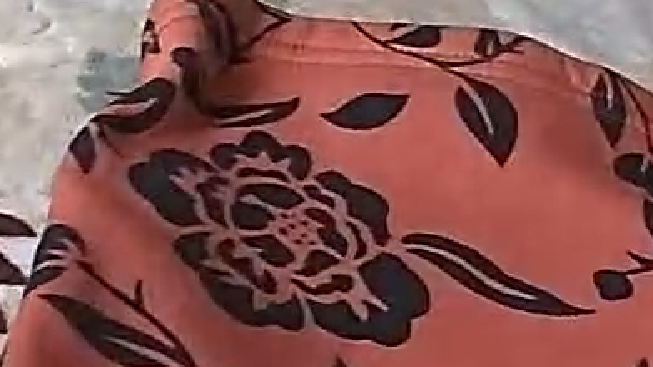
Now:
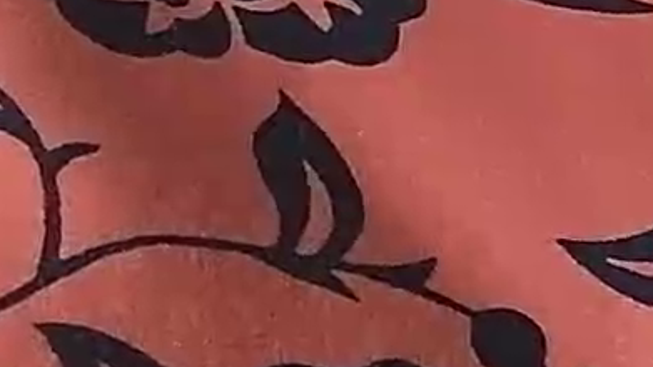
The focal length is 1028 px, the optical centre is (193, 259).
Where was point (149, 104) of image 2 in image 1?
[260, 358]
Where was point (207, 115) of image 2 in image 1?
out of view
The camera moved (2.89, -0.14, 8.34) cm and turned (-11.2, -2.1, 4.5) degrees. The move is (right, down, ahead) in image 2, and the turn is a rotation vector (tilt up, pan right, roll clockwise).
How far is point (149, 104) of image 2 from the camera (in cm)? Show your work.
Same point in image 1: (260, 358)
Lens distortion: small
Without the rotation = (260, 358) rotated by (11.2, 2.1, -4.5) degrees = (298, 149)
Disparity in x = 298 - 149 = 149 px
Pixels from centre = 298 - 193 = 105 px
Depth = (focal length * move right - pixels from centre * move ahead) / disparity = (1028 * 2.89 - 105 * 8.34) / 149 = (2970.92 - 875.7) / 149 = 2095.22 / 149 = 14.1 cm
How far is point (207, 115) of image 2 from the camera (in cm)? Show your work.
Same point in image 1: out of view, so can't triangulate
Depth by eye ≈ 14.2 cm
